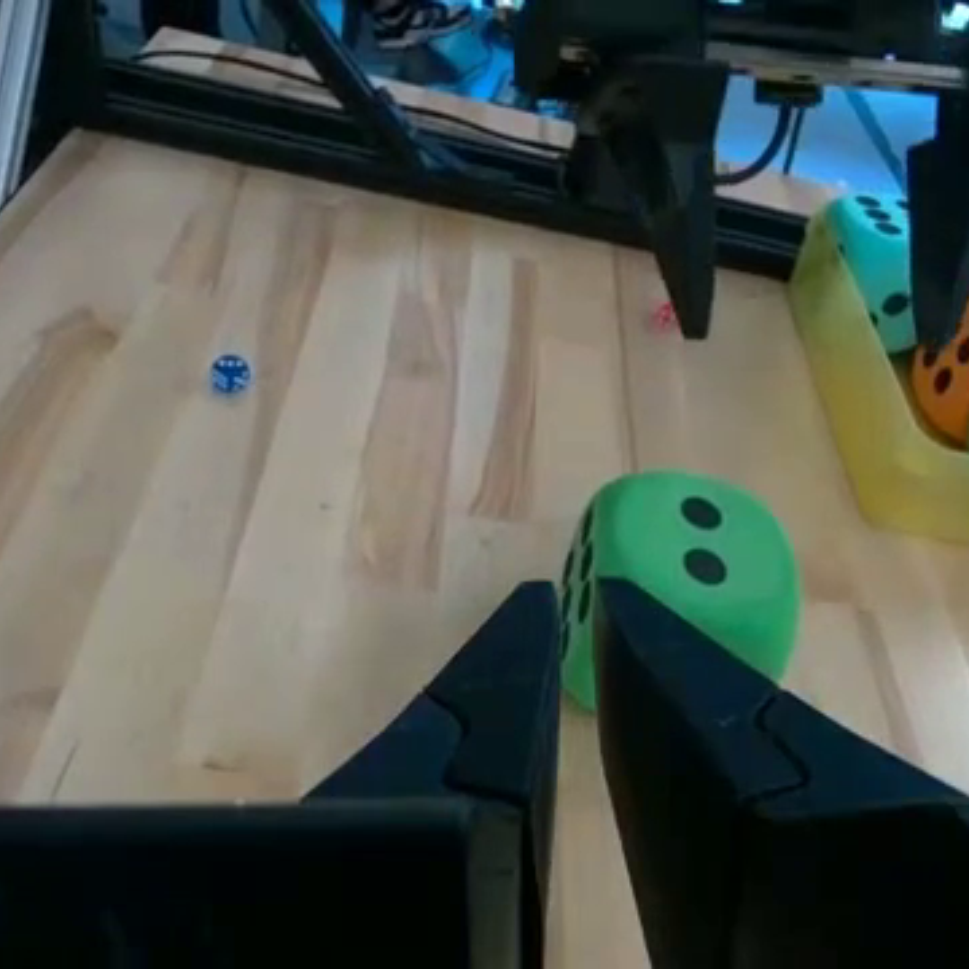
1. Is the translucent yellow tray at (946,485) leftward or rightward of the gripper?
right
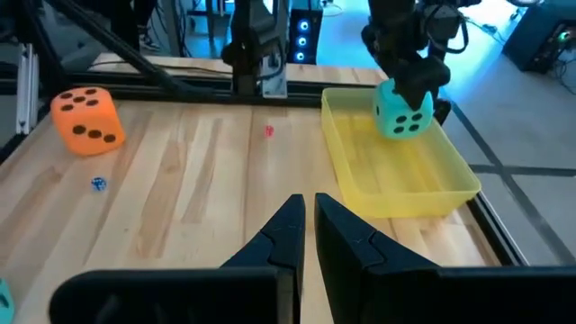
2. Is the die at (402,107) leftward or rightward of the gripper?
right
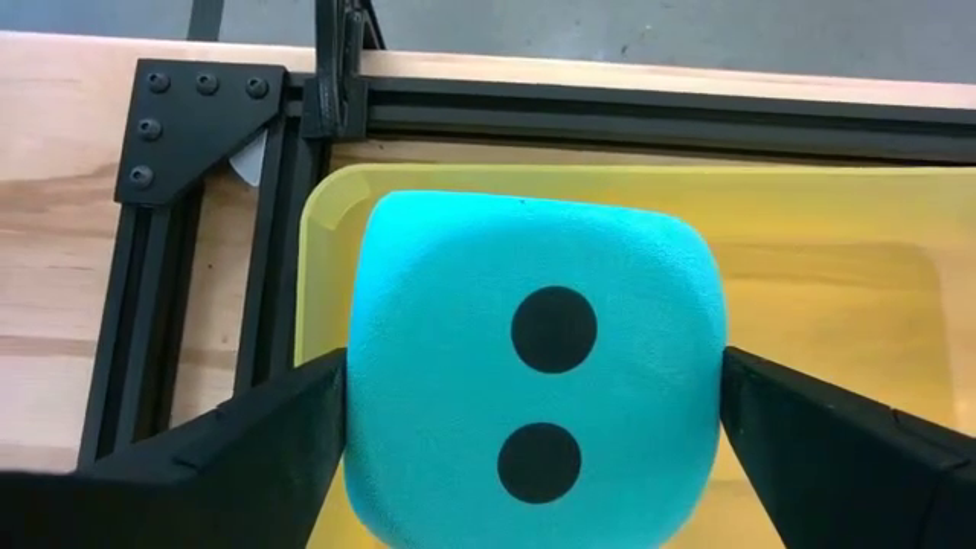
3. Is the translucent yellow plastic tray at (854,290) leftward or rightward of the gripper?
right
